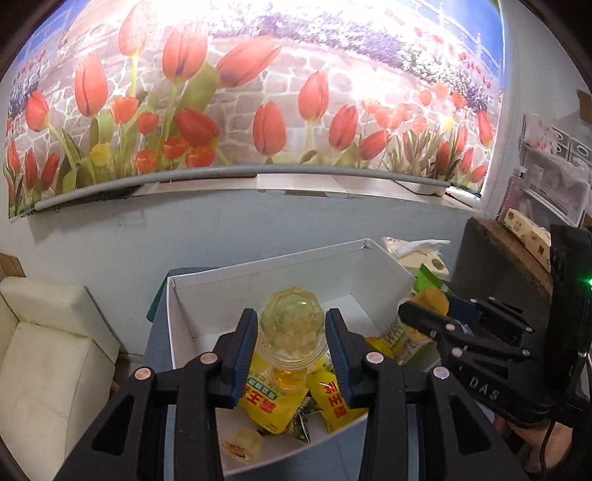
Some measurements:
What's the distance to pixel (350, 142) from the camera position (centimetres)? Roughly 41 centimetres.
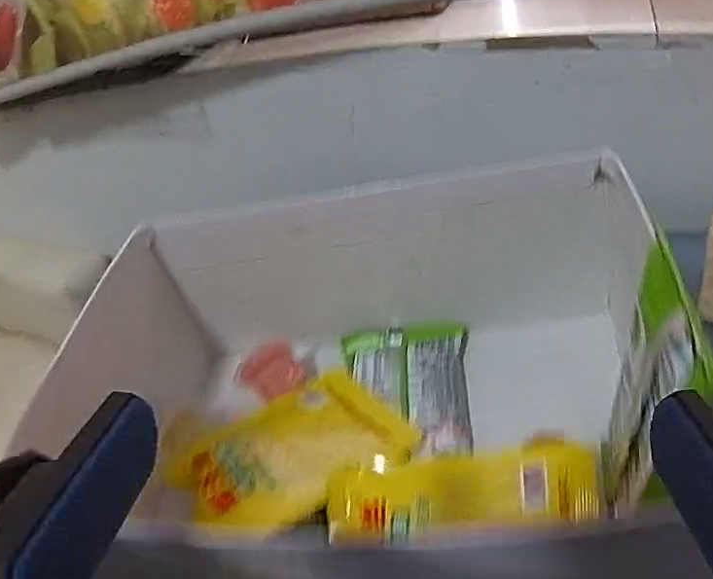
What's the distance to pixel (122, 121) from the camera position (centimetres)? Roughly 66 centimetres.
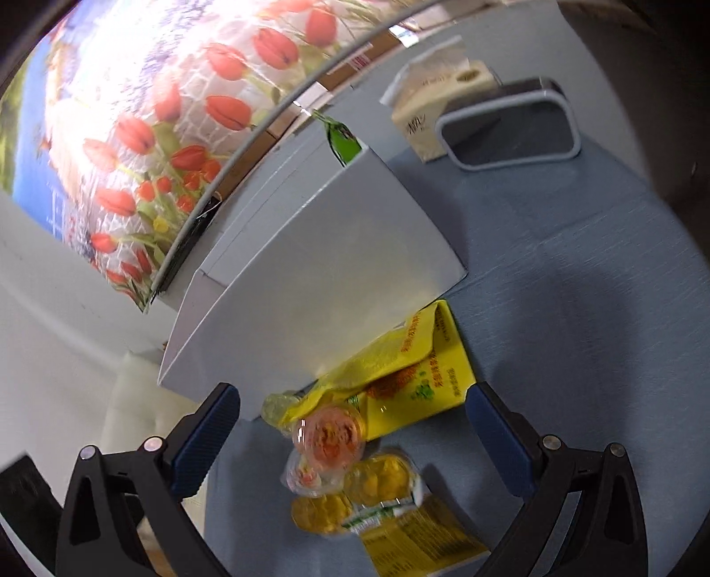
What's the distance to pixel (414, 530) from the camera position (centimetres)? Roughly 10 centimetres.
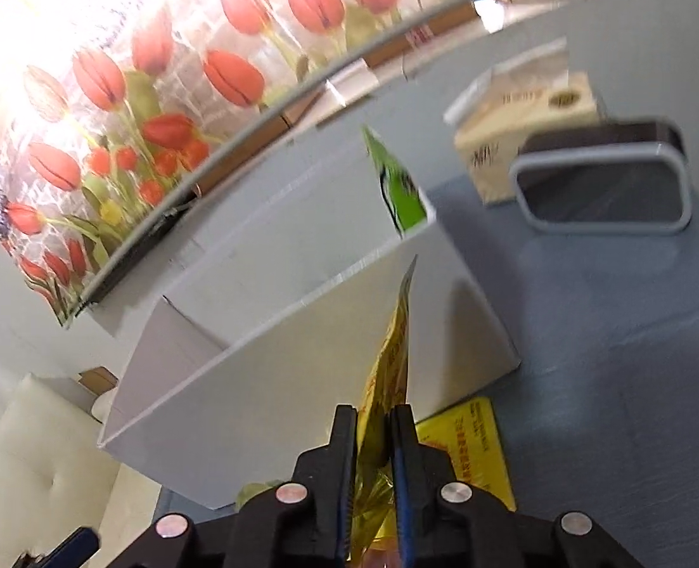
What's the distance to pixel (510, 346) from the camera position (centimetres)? Roughly 21 centimetres.
